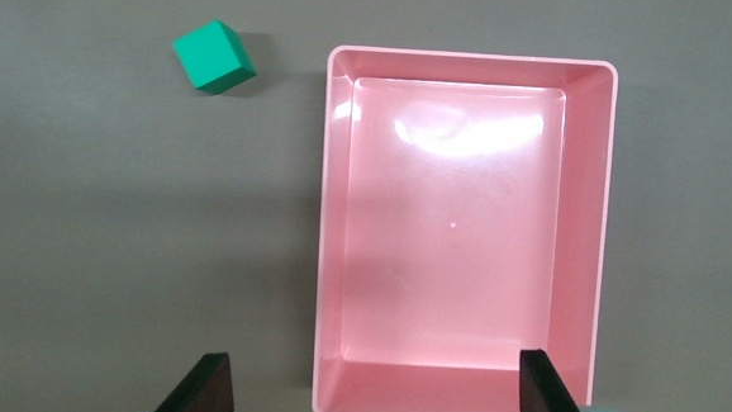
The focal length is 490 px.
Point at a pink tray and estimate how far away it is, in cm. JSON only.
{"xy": [469, 161], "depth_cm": 50.6}
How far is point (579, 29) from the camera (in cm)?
49.8
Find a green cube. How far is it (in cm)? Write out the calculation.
Location: (212, 56)
Endpoints: (199, 28), (229, 88)
Apparent size = √((229 - 199)² + (88 - 28)²) = 67 px
Physical size ≈ 6.1 cm
Distance from the camera = focal length × physical size / apparent size = 490 × 6.1 / 67 = 44.6 cm
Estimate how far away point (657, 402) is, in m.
0.521
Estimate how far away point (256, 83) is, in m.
0.500
